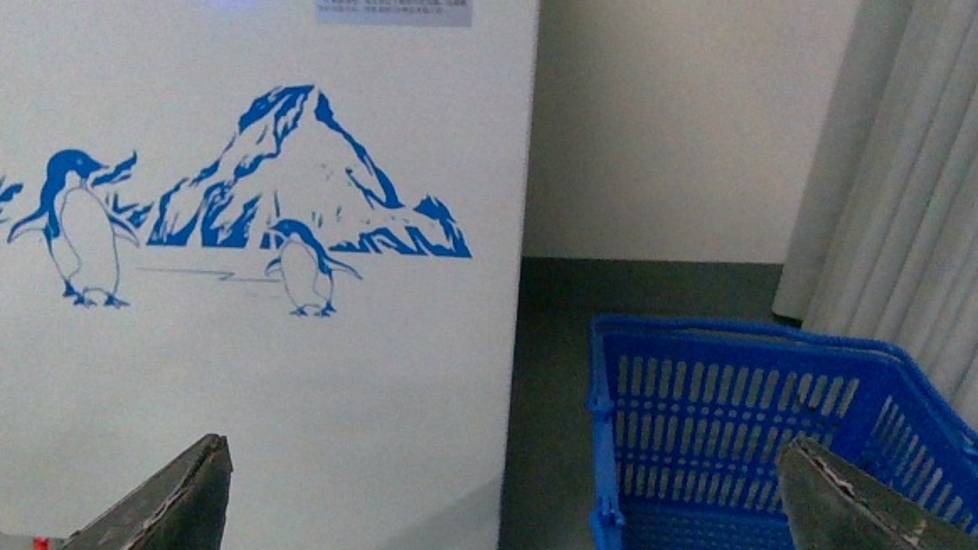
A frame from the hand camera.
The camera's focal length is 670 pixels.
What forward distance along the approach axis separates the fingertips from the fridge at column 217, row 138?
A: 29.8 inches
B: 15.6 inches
B
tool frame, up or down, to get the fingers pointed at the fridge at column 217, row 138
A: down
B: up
A
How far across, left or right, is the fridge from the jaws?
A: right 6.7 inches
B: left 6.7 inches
B
